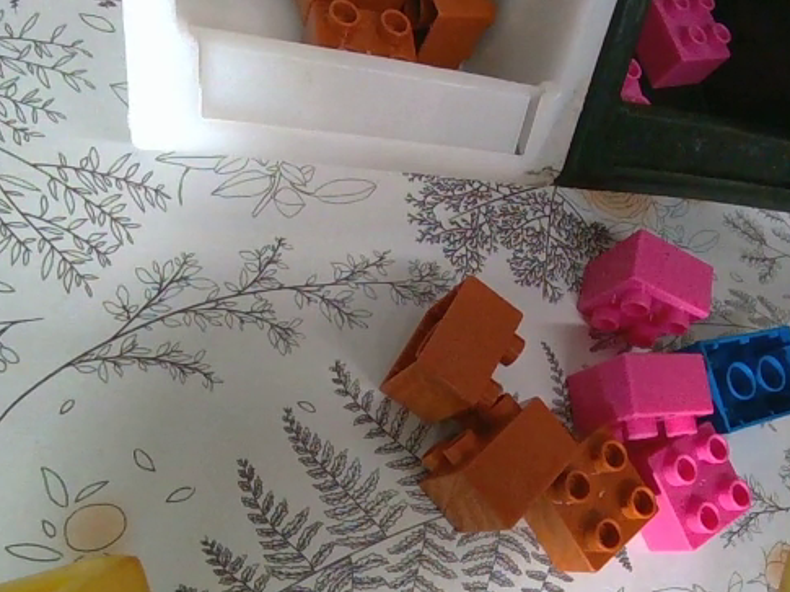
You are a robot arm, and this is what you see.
**Question:** From the camera's view, to catch the orange-brown brick @ 487,475 before it topples sideways into the blue brick @ 756,369, put the support on its left or right side?
**Answer:** right

**Question:** Which side of centre, right or left, is the only one the blue brick @ 756,369 is present in?
**Answer:** right

